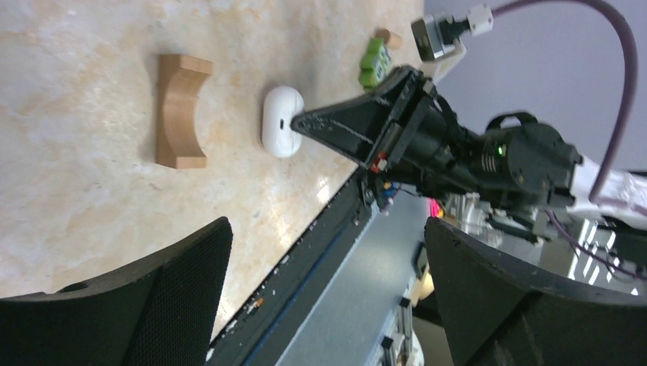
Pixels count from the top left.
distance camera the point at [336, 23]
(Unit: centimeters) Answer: 39.5 centimeters from the camera.
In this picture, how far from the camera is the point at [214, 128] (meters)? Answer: Its depth is about 0.272 meters.
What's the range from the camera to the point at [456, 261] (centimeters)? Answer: Roughly 11.2 centimeters from the viewpoint.
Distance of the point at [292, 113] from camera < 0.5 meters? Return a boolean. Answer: true
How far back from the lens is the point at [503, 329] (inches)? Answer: It's roughly 3.3 inches from the lens.
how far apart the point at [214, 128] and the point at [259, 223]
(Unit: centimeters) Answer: Roughly 11.5 centimeters in a straight line.
